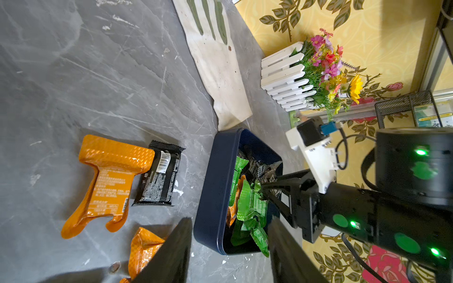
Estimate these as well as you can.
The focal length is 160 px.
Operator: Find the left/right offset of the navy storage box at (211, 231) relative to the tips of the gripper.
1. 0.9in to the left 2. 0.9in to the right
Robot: 1
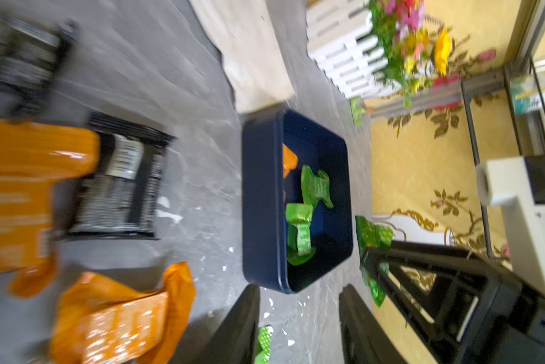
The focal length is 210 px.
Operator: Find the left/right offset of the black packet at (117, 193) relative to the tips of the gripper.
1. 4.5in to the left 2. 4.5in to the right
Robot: 1
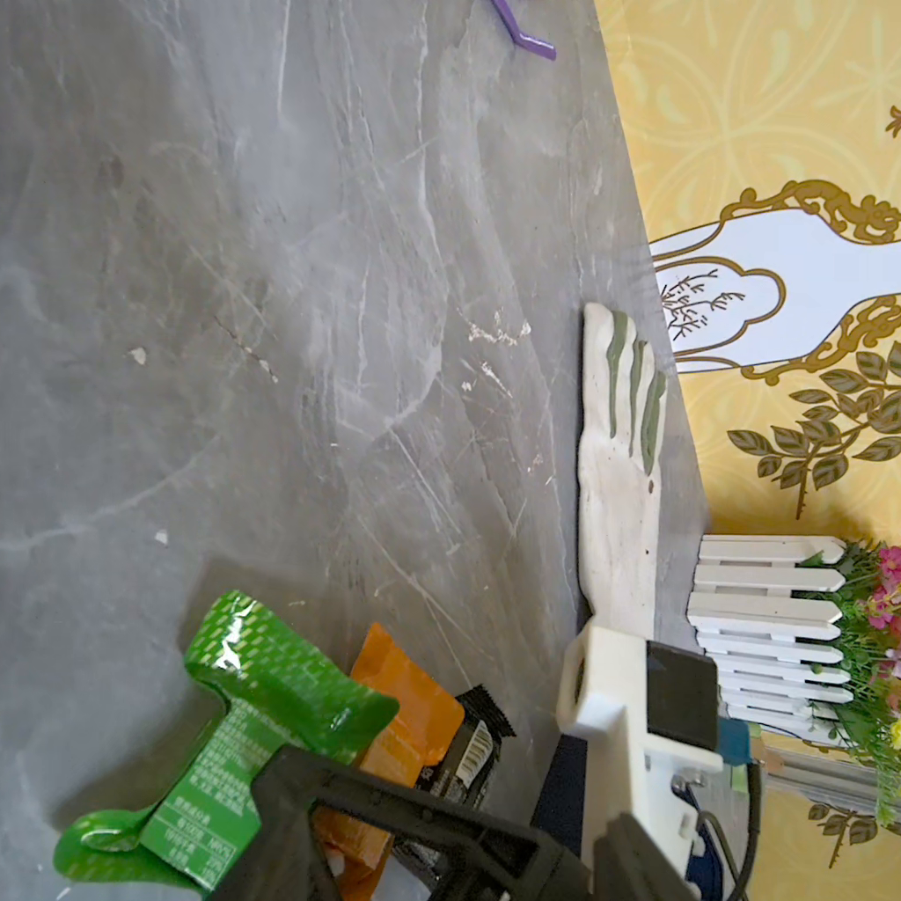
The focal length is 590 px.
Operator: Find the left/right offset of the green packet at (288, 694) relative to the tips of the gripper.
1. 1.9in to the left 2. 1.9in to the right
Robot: 1
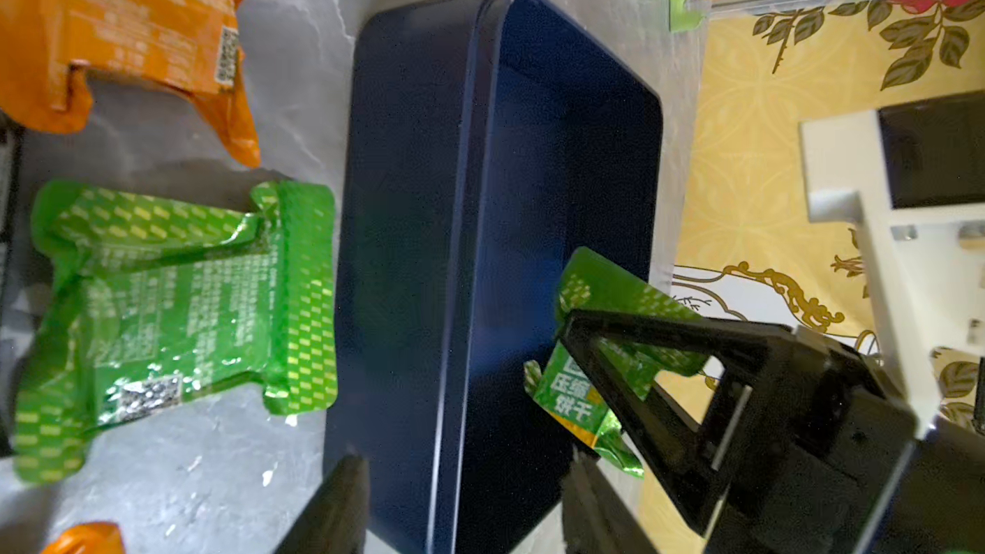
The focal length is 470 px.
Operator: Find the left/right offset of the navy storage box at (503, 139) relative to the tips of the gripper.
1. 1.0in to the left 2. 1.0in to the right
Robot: 2
